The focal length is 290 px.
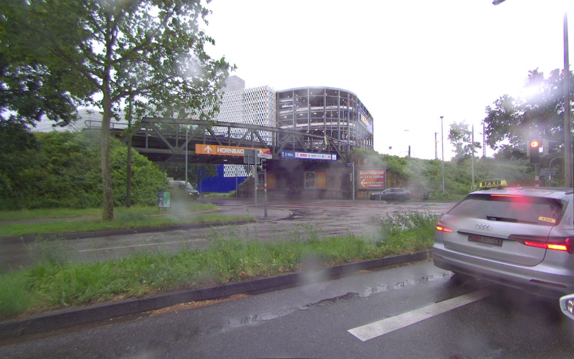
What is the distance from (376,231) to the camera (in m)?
7.05

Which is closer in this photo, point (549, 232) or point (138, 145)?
point (549, 232)

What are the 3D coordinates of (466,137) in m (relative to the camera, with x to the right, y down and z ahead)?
(27.70, -6.55, 45.87)

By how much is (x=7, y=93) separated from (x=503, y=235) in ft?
74.8

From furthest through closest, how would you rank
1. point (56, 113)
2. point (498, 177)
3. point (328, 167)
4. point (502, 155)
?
1. point (502, 155)
2. point (498, 177)
3. point (328, 167)
4. point (56, 113)

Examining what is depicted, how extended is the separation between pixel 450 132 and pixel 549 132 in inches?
932

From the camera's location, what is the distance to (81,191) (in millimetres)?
19537

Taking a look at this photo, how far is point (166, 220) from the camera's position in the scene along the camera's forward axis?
1169cm

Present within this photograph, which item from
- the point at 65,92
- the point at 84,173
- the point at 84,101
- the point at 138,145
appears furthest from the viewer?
the point at 138,145

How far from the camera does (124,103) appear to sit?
14764mm

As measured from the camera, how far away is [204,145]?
3243 centimetres

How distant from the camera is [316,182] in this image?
144 ft

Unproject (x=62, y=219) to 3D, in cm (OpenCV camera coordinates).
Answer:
(-941, 149, 1220)

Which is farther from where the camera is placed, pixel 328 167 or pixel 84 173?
pixel 328 167

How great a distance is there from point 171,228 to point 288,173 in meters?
35.1

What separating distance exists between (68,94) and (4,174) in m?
9.36

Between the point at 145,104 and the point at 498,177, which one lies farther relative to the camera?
the point at 498,177

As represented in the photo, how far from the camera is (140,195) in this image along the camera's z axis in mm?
21444

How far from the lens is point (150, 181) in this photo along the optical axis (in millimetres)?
23714

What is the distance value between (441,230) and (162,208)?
16375mm

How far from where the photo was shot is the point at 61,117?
60.0ft

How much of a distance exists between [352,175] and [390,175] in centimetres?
523

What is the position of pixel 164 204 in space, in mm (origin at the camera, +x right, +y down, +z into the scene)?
(-7576, 1350, 17857)
